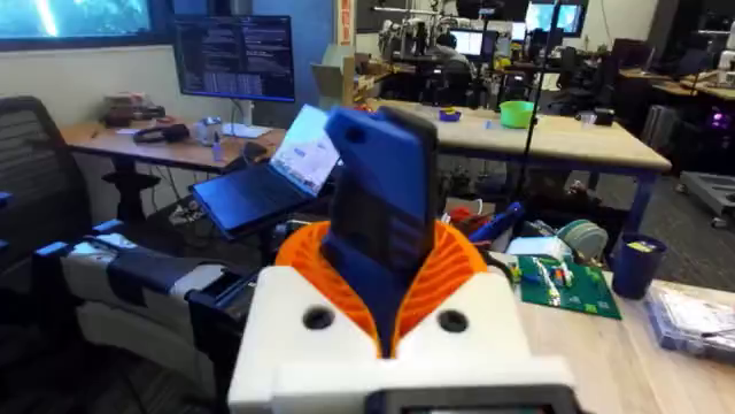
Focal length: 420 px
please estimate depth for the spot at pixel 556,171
Roughly 256.5 centimetres.
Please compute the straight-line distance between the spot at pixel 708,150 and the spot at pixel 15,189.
Roughly 537.2 centimetres.
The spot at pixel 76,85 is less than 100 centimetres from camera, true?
No.
